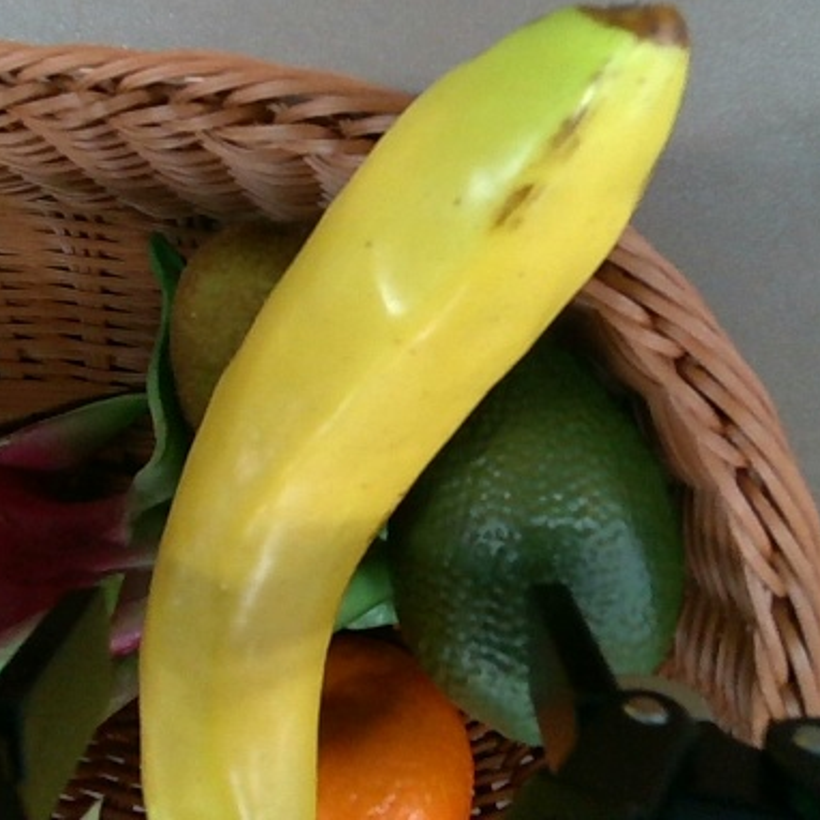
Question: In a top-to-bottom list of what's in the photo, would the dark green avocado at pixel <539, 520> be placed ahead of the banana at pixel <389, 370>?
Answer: No.

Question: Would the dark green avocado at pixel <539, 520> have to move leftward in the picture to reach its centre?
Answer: Yes.

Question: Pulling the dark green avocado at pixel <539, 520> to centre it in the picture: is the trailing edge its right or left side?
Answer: Right.

